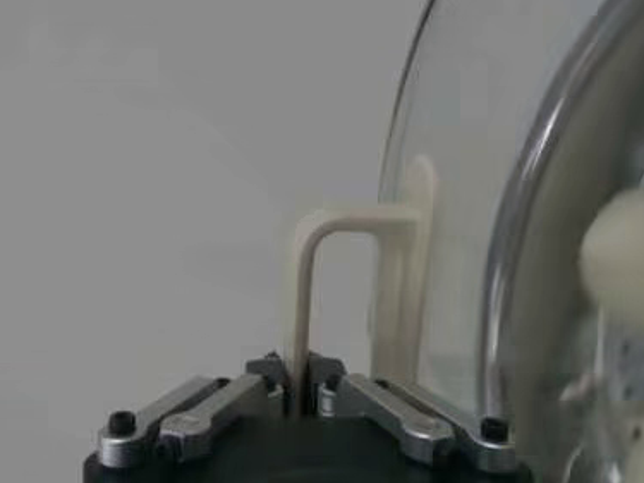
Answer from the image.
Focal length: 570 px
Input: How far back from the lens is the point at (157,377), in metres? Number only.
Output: 0.536
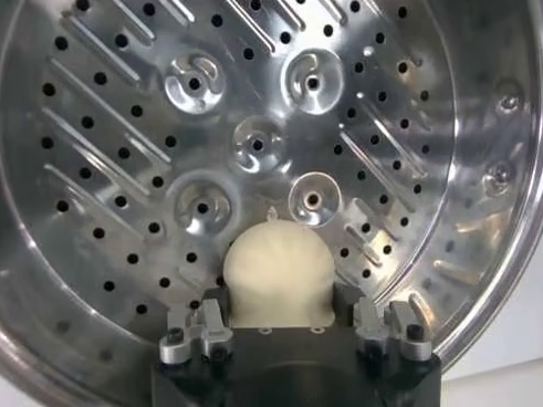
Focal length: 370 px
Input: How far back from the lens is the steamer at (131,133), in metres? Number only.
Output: 0.207
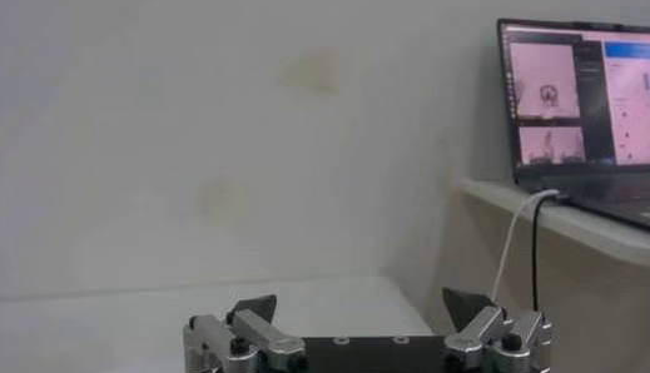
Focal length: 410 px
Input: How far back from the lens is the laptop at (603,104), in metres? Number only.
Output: 0.638
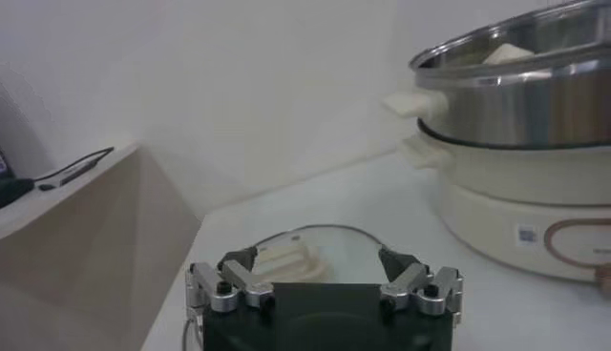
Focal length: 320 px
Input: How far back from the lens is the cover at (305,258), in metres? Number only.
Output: 0.389
